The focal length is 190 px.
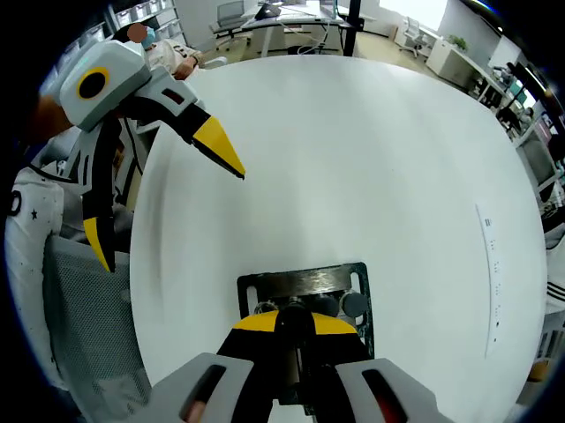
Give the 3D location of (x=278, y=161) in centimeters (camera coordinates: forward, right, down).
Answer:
(23.4, -1.6, -8.0)

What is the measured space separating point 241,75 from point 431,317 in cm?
55.9

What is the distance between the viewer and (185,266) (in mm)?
198

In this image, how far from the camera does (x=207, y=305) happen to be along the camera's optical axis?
0.18 metres

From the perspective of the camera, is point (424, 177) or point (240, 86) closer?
point (424, 177)

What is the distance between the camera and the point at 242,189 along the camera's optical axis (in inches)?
8.81

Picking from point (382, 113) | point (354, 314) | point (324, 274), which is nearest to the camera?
point (354, 314)

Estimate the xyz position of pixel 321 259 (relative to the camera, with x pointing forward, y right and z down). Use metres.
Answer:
(0.197, 0.034, 0.039)

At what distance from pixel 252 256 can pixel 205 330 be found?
0.11 metres

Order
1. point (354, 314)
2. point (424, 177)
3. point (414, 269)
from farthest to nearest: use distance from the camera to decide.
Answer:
point (424, 177)
point (414, 269)
point (354, 314)

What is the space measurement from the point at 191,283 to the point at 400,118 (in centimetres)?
41.9

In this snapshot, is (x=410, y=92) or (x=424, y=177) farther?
(x=410, y=92)

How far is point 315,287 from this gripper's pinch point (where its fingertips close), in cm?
2.8

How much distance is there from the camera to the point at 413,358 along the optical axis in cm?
15.2

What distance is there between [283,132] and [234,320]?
0.833ft

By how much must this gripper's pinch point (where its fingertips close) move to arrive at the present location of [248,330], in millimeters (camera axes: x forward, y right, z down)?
(-46, -25, -9)

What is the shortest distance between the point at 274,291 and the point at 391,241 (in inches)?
5.82

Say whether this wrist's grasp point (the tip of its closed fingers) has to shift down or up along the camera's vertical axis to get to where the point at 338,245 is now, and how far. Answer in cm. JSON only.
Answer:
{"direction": "up", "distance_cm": 3.7}

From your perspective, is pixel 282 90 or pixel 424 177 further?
pixel 282 90

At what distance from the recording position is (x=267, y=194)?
22.0 cm

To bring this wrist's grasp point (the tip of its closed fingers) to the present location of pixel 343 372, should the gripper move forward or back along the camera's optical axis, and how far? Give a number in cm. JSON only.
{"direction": "back", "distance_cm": 7.7}

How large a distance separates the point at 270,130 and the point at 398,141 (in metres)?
0.20

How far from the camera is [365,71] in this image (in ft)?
1.02

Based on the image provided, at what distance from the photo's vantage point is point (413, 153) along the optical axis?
0.24m

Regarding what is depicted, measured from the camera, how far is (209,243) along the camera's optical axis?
0.20 meters

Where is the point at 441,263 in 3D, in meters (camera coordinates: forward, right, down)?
(0.187, 0.203, 0.054)

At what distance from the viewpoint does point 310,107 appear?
0.871 feet
